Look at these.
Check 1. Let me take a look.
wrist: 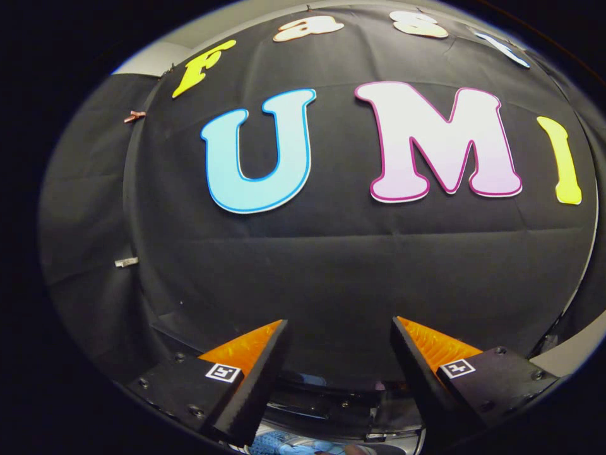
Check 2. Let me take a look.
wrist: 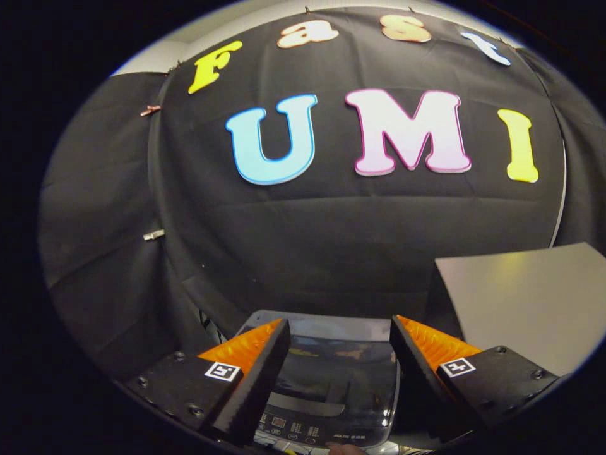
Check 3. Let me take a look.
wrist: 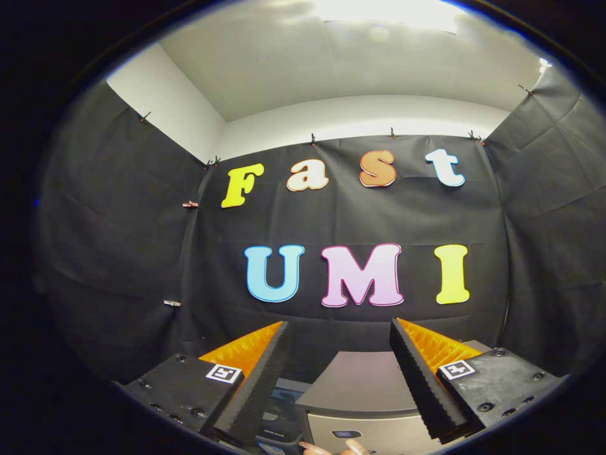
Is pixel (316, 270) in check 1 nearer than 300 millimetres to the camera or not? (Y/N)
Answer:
N
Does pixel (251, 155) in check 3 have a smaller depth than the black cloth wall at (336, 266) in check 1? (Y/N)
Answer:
N
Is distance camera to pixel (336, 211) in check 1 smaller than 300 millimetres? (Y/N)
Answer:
N
